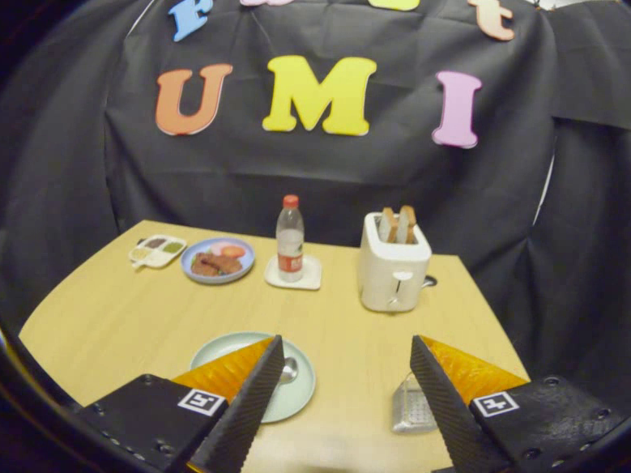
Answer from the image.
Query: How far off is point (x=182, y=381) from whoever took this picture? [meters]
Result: Roughly 0.087 meters
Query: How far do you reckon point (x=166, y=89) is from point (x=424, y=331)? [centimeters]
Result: Roughly 120.2 centimeters
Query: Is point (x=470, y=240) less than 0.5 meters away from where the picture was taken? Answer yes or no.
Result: No
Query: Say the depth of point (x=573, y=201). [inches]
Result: Roughly 21.1 inches
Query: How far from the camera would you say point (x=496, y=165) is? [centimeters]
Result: Roughly 71.2 centimeters
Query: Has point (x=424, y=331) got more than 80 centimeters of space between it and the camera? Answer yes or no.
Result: No
